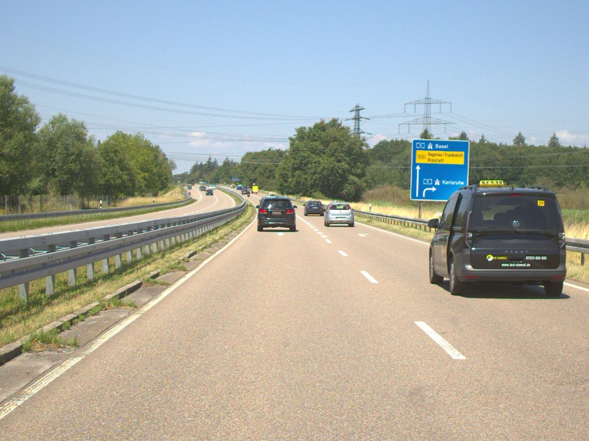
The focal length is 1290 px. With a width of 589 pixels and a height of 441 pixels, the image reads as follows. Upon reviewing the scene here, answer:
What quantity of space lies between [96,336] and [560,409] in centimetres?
612

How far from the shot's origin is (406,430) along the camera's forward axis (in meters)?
8.53

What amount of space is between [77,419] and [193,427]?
0.88 metres

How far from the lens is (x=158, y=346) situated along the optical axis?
513 inches

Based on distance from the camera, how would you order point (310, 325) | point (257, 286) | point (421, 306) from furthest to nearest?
point (257, 286) > point (421, 306) > point (310, 325)

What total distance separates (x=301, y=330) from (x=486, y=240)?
18.4 feet

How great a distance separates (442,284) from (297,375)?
12.2 m

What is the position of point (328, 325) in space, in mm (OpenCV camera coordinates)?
(408, 1246, 15343)

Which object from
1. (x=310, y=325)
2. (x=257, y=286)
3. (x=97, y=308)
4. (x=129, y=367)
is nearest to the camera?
(x=129, y=367)

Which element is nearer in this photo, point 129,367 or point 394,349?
point 129,367

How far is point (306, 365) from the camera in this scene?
11676 millimetres

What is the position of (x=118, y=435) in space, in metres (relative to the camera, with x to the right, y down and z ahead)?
(-1.12, 1.36, 8.19)

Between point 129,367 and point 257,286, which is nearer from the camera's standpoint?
point 129,367

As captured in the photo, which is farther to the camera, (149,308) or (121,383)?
(149,308)

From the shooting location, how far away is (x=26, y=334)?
42.6 feet

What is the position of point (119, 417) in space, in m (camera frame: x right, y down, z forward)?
(-1.22, 1.36, 8.97)

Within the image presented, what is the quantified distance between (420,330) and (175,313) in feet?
11.7

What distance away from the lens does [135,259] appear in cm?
2770

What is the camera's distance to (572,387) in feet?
34.5

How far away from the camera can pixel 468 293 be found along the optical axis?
67.3 ft

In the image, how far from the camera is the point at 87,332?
44.5 feet

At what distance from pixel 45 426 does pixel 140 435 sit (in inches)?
29.2

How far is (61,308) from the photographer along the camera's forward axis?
16.1 meters
